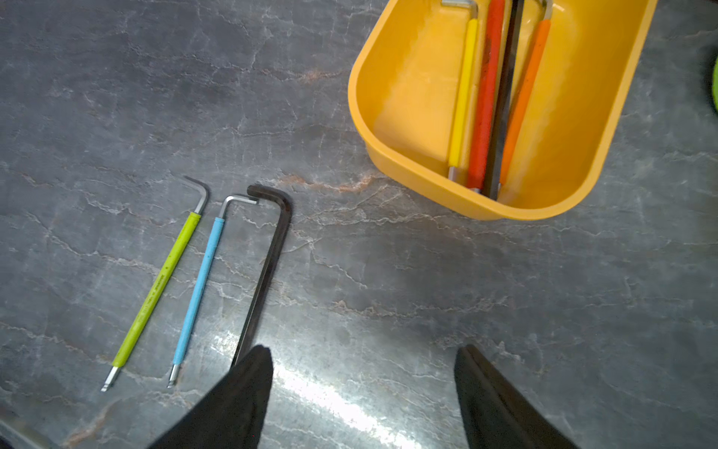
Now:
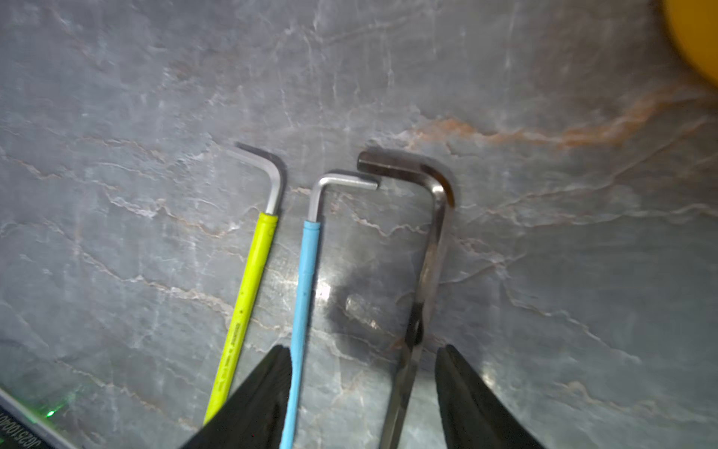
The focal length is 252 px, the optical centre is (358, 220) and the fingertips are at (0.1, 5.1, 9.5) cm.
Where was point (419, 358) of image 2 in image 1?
[267, 291]
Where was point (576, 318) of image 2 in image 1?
[342, 268]
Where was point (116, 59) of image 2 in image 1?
[119, 125]
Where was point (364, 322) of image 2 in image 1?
[241, 275]
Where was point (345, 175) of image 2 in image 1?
[242, 196]
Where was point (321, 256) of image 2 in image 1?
[222, 238]
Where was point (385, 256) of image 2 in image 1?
[257, 238]
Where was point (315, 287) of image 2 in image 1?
[215, 255]
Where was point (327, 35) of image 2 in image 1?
[243, 133]
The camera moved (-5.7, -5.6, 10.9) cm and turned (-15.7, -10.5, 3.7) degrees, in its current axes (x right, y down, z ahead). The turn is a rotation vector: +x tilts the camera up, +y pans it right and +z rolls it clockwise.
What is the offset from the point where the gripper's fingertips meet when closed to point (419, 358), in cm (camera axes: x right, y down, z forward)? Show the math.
In image 1: (267, 291)
Lens distortion: small
With the camera's turn undone = (267, 291) rotated by (15.7, 10.5, -3.7) degrees = (321, 222)
Parallax in y = 222 - 358 = -136 px
Pixels from centre = 222 - 220 = 2 px
Depth = (focal length · move down - pixels from centre · move ahead) / parallax = (252 · (-5.6) - 2 · 10.9) / (-136) = (-1411.2 - 21.8) / (-136) = -1433 / (-136) = 10.5 cm
Right of the camera ≈ 2.5 cm
Down from the camera ≈ 5.4 cm
From the fingertips = (right, down, depth) - fingertips = (2.5, 5.4, 10.5) - (0.1, 5.1, 9.5) = (2.4, 0.3, 1.0) cm
Between the fingers? maybe
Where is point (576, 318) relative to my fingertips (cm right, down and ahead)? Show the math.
In image 1: (342, 268)
Lens distortion: small
With the camera's turn undone = (342, 268) rotated by (15.7, 10.5, -3.7) degrees = (389, 198)
Parallax in x = 389 - 576 = -187 px
Pixels from centre = 389 - 358 = 31 px
Depth = (focal length · move right - pixels from centre · move ahead) / parallax = (252 · (-5.7) - 31 · 10.9) / (-187) = (-1436.4 - 337.9) / (-187) = -1774.3 / (-187) = 9.5 cm
Right of the camera ≈ 8.2 cm
Down from the camera ≈ 3.5 cm
From the fingertips = (right, down, depth) - fingertips = (8.2, 3.5, 9.5) - (0.1, 5.1, 9.5) = (8.1, -1.6, 0.0) cm
Between the fingers? no
